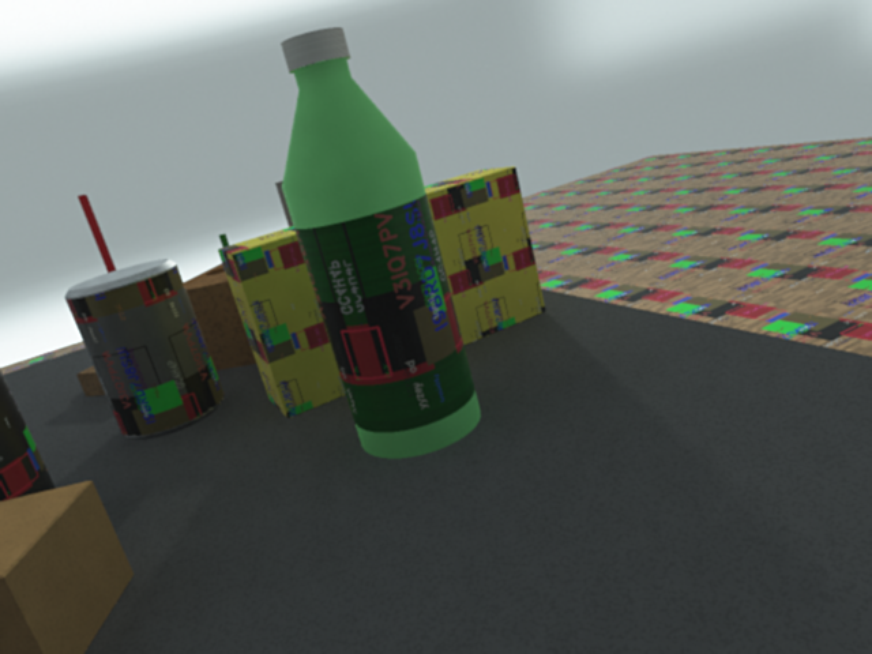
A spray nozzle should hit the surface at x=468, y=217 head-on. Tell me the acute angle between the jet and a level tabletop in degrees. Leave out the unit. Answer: 0
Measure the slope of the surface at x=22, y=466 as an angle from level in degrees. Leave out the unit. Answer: 90
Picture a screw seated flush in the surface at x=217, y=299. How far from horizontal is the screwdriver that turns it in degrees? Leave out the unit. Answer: 0
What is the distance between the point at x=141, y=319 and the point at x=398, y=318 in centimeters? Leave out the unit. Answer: 21
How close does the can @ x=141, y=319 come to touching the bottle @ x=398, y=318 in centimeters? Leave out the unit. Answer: 15
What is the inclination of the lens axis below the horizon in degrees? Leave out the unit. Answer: 17
